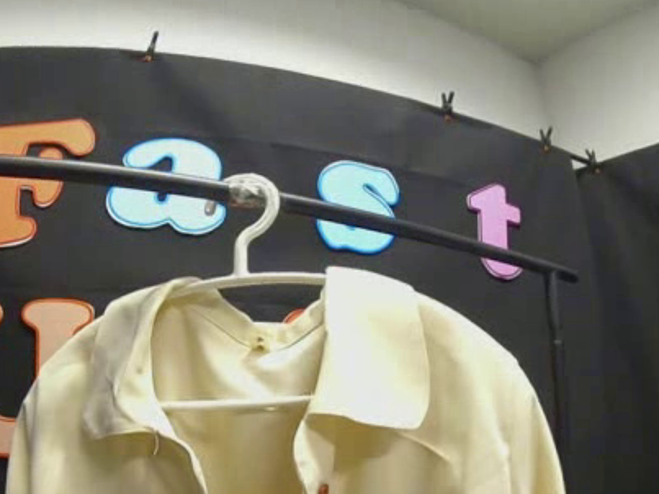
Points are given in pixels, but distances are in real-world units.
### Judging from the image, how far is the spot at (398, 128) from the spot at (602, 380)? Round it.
It comes to 97 centimeters.

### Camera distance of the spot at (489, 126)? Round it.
I'd say 151 centimeters.

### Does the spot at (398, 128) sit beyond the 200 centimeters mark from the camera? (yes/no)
no

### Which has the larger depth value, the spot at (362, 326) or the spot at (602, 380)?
The more distant is the spot at (602, 380).

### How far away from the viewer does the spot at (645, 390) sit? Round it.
About 123 centimeters from the camera.

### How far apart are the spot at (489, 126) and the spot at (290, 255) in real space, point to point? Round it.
Looks like 85 centimeters.

